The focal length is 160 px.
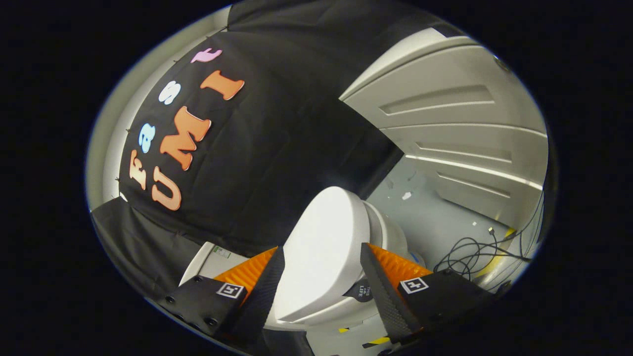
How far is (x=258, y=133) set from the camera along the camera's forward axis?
2.875 feet

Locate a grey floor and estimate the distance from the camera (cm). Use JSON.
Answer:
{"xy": [426, 212], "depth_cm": 57.1}

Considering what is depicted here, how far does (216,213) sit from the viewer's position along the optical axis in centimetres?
103.3

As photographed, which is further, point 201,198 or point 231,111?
point 201,198

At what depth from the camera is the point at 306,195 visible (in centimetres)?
108.5

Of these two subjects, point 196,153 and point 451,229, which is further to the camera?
point 196,153

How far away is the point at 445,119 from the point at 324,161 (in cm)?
85.3

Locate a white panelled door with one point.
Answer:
(460, 138)

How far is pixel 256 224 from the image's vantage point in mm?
1129

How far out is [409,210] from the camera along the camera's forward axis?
66.7 cm

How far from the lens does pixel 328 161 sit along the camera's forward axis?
3.331 feet

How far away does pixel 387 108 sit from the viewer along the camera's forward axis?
10.87 inches

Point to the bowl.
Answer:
[390, 232]

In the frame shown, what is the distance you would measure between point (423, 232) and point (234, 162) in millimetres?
1096

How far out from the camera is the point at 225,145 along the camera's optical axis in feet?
2.83

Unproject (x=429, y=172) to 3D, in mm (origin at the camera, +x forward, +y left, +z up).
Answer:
(404, -325, 41)

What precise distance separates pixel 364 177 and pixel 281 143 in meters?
0.61

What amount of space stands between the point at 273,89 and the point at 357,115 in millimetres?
561

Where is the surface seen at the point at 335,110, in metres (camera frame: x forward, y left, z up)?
(0.894, -0.086, 0.522)
